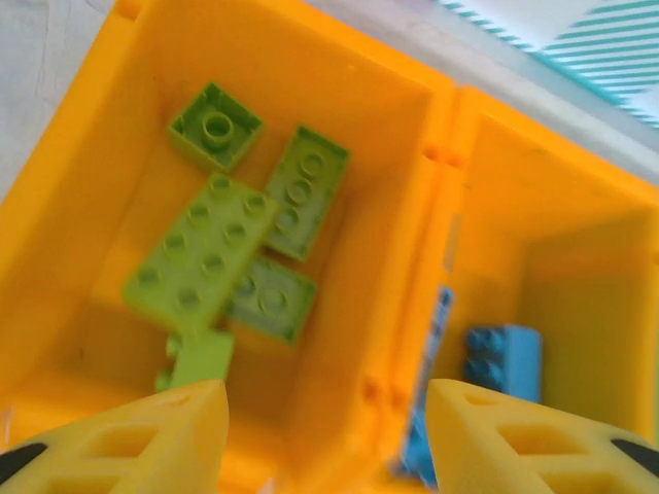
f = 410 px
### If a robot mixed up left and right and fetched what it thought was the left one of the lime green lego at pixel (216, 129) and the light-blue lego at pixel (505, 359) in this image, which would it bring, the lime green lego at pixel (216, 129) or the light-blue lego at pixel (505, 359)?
The light-blue lego

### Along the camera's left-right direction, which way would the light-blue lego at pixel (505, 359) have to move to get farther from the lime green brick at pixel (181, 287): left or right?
Right

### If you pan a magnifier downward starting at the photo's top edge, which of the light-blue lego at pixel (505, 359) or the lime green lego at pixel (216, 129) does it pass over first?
The lime green lego

